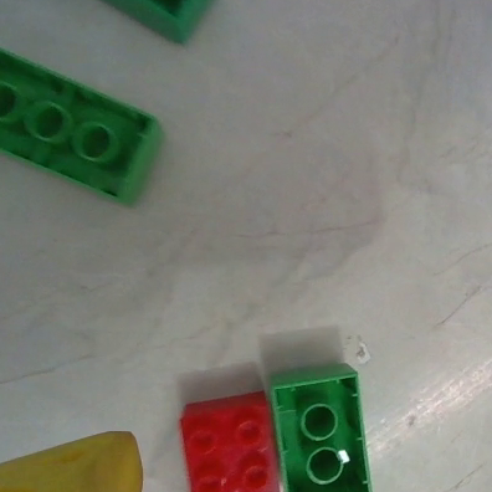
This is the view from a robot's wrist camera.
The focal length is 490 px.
1. After trading the spots of the oblong green brick at (50, 119) and the small green brick at (321, 437), which way would the oblong green brick at (50, 119) have moved in the picture, left or right?
right
2. To bring the red brick at (235, 483) into the middle of the view after focusing on the oblong green brick at (50, 119), should I tell the operator to pan right or left?
right
3. The arm nudges the red brick at (235, 483) directly toward the small green brick at (321, 437). In which image direction does the red brick at (235, 483) move, right or left?
right
